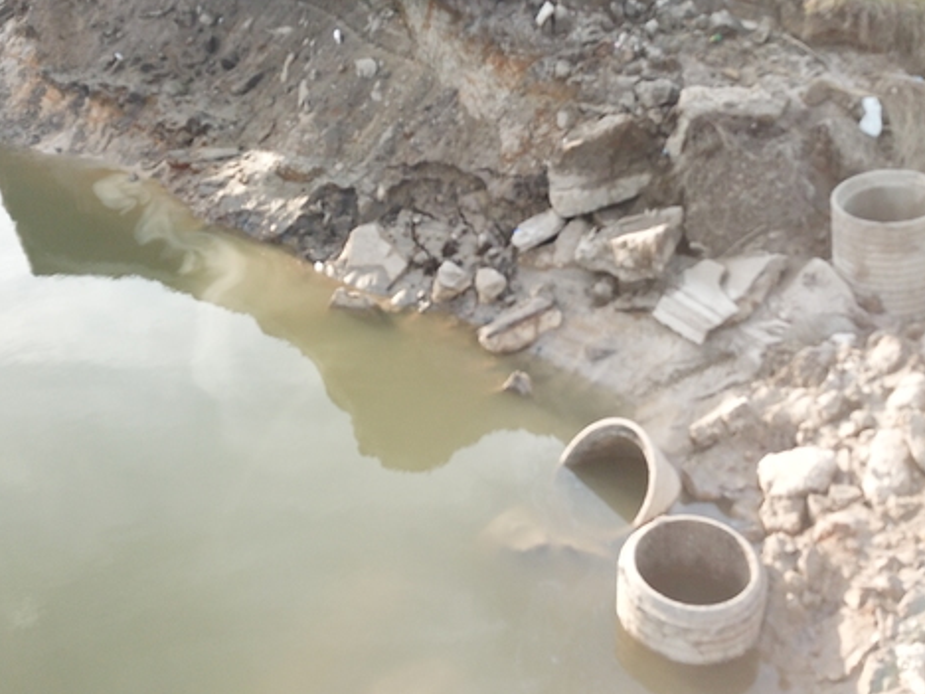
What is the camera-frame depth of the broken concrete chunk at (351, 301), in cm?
809.4
